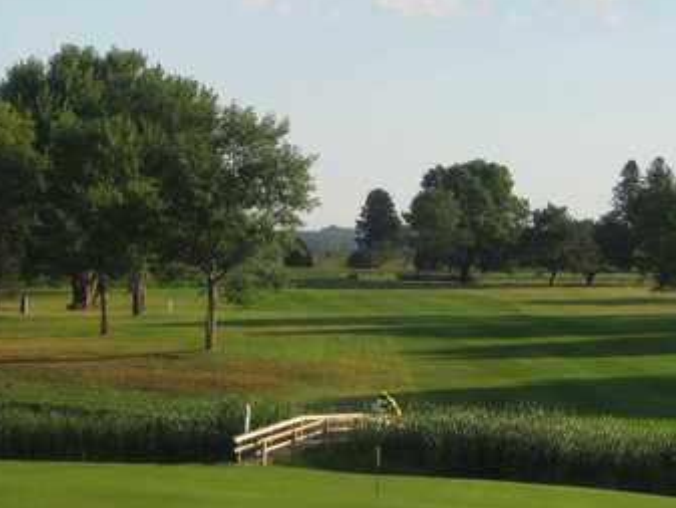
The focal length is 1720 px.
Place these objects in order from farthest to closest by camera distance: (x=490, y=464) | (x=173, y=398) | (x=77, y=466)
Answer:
(x=173, y=398)
(x=490, y=464)
(x=77, y=466)

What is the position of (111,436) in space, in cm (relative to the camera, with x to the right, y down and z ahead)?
(-560, 451, 4250)

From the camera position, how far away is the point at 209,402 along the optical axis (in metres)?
54.6

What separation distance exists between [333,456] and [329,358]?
33289 mm

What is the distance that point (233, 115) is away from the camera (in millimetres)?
78012

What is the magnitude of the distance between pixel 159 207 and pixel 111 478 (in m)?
50.5

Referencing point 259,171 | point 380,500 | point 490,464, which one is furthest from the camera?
point 259,171

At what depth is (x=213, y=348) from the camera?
7659cm

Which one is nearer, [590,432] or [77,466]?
[77,466]

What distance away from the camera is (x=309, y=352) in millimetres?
77004

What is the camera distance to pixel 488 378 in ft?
228

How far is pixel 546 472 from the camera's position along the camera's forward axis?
38227 millimetres

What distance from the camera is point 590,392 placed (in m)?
65.8

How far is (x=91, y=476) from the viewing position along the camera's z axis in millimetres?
27612

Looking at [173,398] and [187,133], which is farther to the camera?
[187,133]

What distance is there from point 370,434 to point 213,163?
123 feet

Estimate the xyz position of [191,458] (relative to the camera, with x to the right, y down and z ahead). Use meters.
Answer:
(-3.54, 4.94, 41.54)

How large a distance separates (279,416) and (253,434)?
7.16 meters

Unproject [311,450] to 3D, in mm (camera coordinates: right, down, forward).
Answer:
(-634, 4775, 41709)

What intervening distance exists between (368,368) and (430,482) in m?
41.3

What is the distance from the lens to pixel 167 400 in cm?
6203

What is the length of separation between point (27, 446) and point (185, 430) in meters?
3.90
